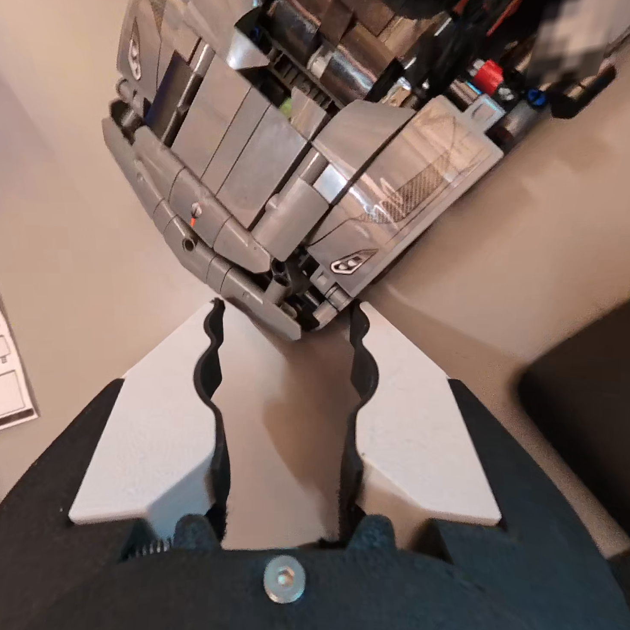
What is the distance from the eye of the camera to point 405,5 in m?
0.099

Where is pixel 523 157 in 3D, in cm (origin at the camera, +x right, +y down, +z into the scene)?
(7.8, -5.9, 14.3)

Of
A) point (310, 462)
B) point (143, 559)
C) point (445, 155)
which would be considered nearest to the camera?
point (143, 559)

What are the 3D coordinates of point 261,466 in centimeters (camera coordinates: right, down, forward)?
(-2.8, 7.6, 16.6)

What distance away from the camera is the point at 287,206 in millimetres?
112

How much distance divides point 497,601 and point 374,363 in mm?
57

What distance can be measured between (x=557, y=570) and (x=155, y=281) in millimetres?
177

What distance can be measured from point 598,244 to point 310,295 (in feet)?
0.356

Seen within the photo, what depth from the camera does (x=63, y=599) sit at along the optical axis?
1.64 inches

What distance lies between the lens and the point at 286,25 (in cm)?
10.8

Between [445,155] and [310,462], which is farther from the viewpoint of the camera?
[310,462]

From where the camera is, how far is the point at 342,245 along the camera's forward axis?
114mm

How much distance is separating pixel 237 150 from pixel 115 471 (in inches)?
3.90

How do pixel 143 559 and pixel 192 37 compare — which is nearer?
pixel 143 559

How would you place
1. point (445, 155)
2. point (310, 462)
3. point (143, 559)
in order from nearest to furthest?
point (143, 559) → point (445, 155) → point (310, 462)

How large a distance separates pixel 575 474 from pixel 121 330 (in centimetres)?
21.6

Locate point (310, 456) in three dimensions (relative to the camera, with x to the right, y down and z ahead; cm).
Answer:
(-0.3, 6.8, 16.2)

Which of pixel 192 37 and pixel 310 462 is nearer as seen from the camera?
pixel 192 37

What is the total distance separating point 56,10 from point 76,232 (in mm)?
109

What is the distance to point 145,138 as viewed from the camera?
0.416 feet

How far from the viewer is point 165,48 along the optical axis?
114 millimetres

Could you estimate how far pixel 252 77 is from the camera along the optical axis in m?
0.113

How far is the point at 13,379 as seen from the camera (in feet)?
0.617
